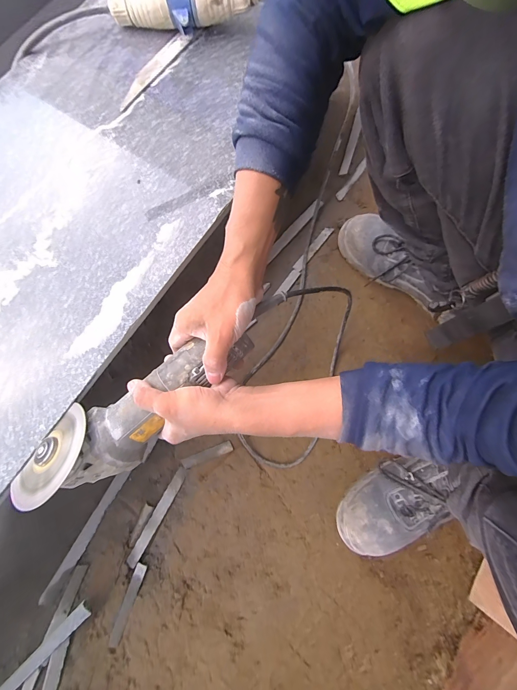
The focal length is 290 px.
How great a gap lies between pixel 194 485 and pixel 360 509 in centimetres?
27.7

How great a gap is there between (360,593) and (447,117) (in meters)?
0.64

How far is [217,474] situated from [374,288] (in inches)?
18.36

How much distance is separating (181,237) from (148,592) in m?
0.57

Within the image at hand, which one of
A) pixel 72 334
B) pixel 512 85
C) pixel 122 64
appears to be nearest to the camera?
pixel 512 85

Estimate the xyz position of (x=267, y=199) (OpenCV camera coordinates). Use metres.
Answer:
(0.008, -0.136, 0.271)

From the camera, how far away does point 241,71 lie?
0.44 m

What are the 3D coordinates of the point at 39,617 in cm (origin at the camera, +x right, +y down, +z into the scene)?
(-33.9, 42.2, 45.2)

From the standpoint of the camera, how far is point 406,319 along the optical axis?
561 mm

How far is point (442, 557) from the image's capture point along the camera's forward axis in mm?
498

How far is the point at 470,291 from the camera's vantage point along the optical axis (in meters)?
0.34

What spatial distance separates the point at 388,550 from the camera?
444 mm

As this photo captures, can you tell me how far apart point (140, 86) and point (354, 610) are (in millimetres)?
876

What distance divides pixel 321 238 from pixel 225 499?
0.54m

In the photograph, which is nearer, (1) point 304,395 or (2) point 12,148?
(1) point 304,395

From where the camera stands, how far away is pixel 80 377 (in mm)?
340

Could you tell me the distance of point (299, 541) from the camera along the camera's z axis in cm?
50.1

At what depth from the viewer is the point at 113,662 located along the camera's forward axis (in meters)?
0.46

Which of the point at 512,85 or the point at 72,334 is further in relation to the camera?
the point at 72,334

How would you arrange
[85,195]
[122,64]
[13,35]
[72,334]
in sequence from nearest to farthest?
[72,334]
[85,195]
[122,64]
[13,35]

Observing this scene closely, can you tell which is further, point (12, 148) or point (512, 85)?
point (12, 148)

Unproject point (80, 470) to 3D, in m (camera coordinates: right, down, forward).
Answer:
(-0.194, 0.137, 0.318)

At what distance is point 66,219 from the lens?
38.0cm
